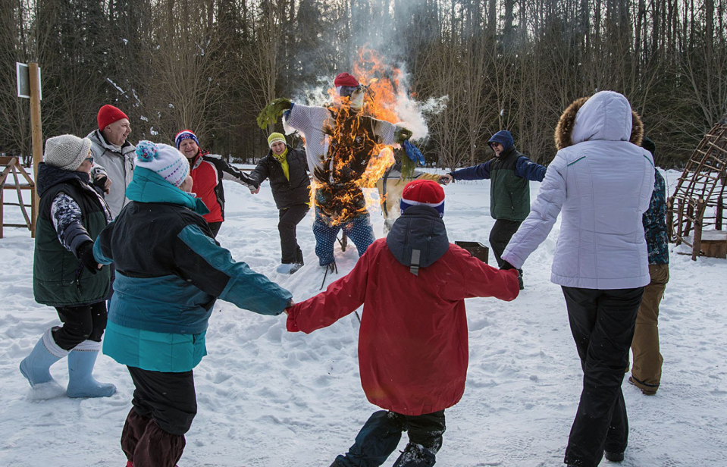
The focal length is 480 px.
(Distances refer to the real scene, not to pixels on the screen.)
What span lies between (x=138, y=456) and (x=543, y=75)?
23804 millimetres

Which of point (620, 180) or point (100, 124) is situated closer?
point (620, 180)

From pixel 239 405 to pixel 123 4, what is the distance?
91.3 feet

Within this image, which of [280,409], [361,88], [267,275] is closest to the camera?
[280,409]

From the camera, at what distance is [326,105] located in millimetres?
5320

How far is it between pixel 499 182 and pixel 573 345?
89.7 inches

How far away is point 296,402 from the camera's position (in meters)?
3.50

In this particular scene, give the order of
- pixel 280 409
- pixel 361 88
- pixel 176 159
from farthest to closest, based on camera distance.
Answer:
pixel 361 88
pixel 280 409
pixel 176 159

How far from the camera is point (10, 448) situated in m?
2.84

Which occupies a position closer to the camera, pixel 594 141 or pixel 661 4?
pixel 594 141

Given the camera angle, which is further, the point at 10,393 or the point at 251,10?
the point at 251,10

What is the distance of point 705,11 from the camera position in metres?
21.1

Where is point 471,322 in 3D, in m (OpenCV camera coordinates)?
(1.13, 0.93, 5.08)

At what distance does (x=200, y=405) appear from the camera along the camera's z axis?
3416mm

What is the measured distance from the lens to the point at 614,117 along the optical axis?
8.48 feet

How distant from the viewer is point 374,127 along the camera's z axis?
529 centimetres

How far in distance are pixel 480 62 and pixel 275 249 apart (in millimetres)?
16379

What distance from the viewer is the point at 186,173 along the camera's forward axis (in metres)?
2.49

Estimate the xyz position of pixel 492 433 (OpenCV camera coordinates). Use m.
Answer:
(0.82, 1.28, 3.10)

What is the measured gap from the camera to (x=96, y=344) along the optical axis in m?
3.44

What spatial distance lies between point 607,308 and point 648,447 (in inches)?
42.2

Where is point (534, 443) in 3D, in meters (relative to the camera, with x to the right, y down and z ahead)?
(1.04, 1.28, 2.96)

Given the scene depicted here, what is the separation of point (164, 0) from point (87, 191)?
19.9m
